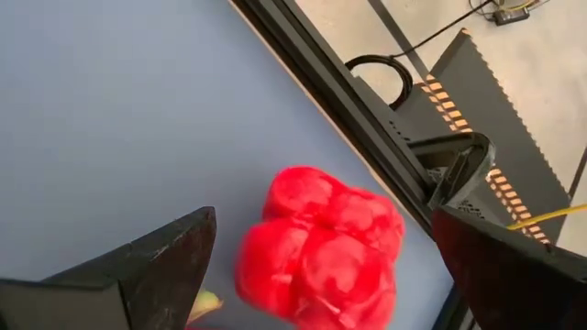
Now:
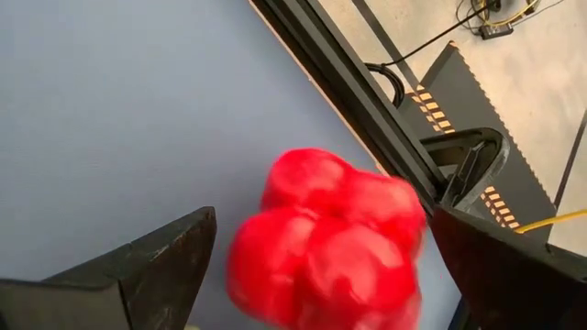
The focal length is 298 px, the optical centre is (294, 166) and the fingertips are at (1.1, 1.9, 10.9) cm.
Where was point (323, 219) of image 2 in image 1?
[314, 229]
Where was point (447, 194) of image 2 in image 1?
[434, 197]
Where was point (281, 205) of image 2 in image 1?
[279, 217]
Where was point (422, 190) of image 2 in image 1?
[411, 194]
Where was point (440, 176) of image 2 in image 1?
[429, 180]
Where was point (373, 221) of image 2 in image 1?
[356, 231]
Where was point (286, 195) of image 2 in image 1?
[284, 208]
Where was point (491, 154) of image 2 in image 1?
[478, 158]
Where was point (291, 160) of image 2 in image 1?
[288, 178]
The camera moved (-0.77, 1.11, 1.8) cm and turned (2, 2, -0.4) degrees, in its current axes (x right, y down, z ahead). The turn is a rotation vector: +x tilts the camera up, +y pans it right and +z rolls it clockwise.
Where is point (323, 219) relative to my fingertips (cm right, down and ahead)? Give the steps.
In image 1: (314, 229)
Lens distortion: small
Corrected for the turn = (314, 229) rotated by (-2, -2, 0.4) degrees = (303, 240)
Disparity in y = 240 - 219 = 21 px
Pixels from centre = 240 - 166 = 74 px
Depth = (focal length * move down - pixels from centre * move ahead) / disparity = (298 * 1.11 - 74 * 1.8) / 21 = (330.78 - 133.2) / 21 = 197.58 / 21 = 9.4 cm
Right of the camera = (x - centre x) * depth / focal length = (323 - 294) * 9.4 / 298 = 0.9 cm
Down from the camera = (y - centre y) * depth / focal length = (219 - 166) * 9.4 / 298 = 1.7 cm
From the fingertips = (right, down, depth) - fingertips = (0.9, 1.7, 9.4) - (1.1, 1.9, 10.9) = (-0.2, -0.2, -1.5) cm
Is that point where the fingertips would close? yes
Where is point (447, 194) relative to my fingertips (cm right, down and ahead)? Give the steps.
In image 1: (434, 197)
Lens distortion: small
Corrected for the turn = (434, 197) rotated by (-2, -2, 0.4) degrees = (422, 208)
Disparity in x = 422 - 447 = -25 px
Pixels from centre = 422 - 294 = 128 px
Depth = (focal length * move right - pixels from centre * move ahead) / disparity = (298 * (-0.77) - 128 * 1.8) / (-25) = (-229.46 - 230.4) / (-25) = -459.86 / (-25) = 18.4 cm
Right of the camera = (x - centre x) * depth / focal length = (447 - 294) * 18.4 / 298 = 9.4 cm
Down from the camera = (y - centre y) * depth / focal length = (194 - 166) * 18.4 / 298 = 1.7 cm
From the fingertips = (right, down, depth) - fingertips = (9.4, 1.7, 18.4) - (1.1, 1.9, 10.9) = (8.3, -0.2, 7.5) cm
Is that point where the fingertips would close? no
